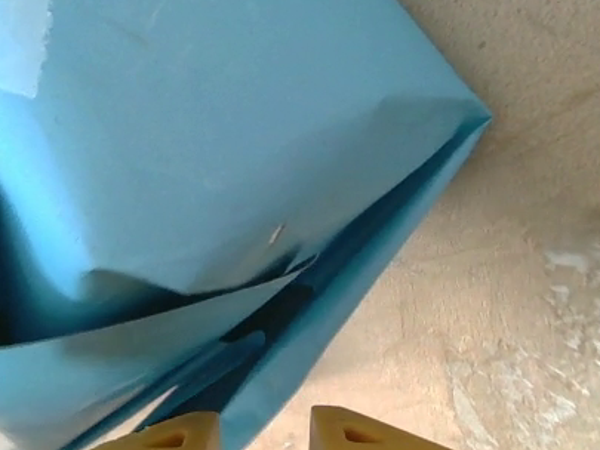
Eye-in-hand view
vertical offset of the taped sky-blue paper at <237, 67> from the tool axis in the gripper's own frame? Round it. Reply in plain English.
Just 6cm up.
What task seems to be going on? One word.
Grasping
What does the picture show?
A folded, creased sheet of blue paper-like material lies against a rough tan surface, with two yellow gripper fingertips at the bottom edge.
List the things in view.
Folded blue paper-like material, a piece of pale tape, a rough tan surface and two yellow gripper fingertips.
